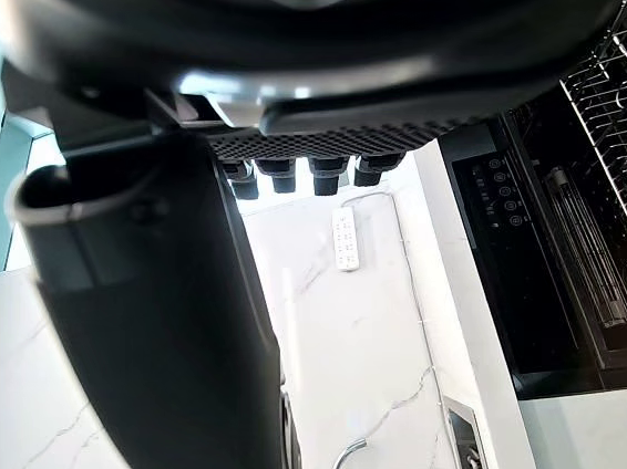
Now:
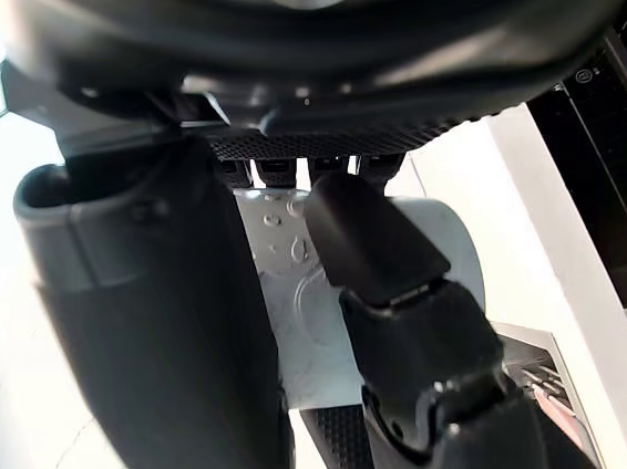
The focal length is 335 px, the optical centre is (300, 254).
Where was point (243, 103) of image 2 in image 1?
on the gripper
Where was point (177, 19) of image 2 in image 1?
on the gripper
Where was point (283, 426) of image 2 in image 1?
on the gripper
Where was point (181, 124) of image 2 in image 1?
on the gripper
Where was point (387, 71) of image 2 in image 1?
on the gripper
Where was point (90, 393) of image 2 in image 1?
on the gripper
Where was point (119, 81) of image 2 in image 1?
on the gripper
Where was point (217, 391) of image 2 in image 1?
on the gripper
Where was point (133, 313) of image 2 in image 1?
on the gripper
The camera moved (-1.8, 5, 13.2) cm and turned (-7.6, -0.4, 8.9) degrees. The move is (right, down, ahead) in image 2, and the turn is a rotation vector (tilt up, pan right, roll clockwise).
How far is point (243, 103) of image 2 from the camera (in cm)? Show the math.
Match in image 1: it moves with the camera, so can't triangulate
Depth by eye ≈ 5.1 cm
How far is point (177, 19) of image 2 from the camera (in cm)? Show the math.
Match in image 1: it moves with the camera, so can't triangulate
Depth by eye ≈ 3.9 cm
